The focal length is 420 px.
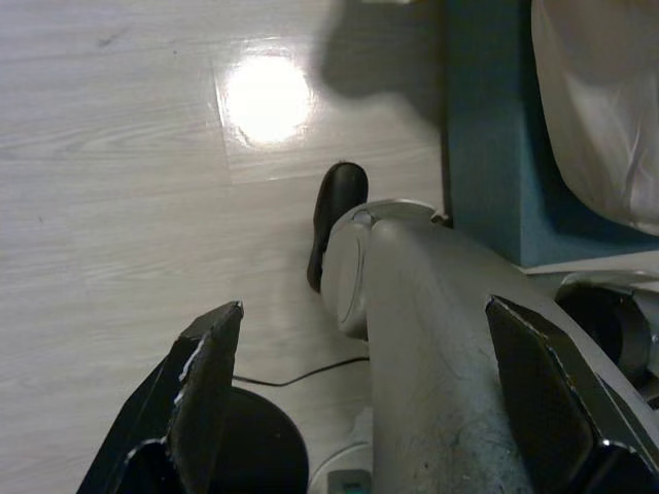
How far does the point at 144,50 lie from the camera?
55.4 centimetres

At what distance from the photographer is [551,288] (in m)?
0.351

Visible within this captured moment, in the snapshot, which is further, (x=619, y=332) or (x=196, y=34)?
(x=196, y=34)

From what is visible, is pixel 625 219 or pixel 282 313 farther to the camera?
pixel 282 313

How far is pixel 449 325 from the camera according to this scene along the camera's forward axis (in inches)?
5.34

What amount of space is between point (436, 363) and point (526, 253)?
269mm

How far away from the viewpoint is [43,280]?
1.968ft

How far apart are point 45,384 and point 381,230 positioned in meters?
0.631

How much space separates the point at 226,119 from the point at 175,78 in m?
0.084

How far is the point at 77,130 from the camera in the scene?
0.566m

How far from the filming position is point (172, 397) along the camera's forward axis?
0.075 meters

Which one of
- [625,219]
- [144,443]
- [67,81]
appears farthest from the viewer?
[67,81]

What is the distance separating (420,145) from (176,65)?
1.162 feet

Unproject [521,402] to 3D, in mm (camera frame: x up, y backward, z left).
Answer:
(-35, -92, -42)

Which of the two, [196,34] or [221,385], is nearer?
[221,385]

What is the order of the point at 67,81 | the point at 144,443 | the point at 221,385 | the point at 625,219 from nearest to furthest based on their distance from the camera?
the point at 144,443, the point at 221,385, the point at 625,219, the point at 67,81

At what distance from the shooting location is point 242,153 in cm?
59.0

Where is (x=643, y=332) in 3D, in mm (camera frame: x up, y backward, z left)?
(-64, -306, -229)

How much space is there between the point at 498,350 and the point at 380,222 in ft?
0.553

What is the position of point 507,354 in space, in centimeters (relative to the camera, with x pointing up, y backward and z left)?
(-2.6, -10.1, -4.2)

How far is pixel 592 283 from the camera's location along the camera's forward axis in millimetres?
341

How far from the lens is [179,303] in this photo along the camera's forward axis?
61.9 centimetres

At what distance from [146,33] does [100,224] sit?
0.269 meters
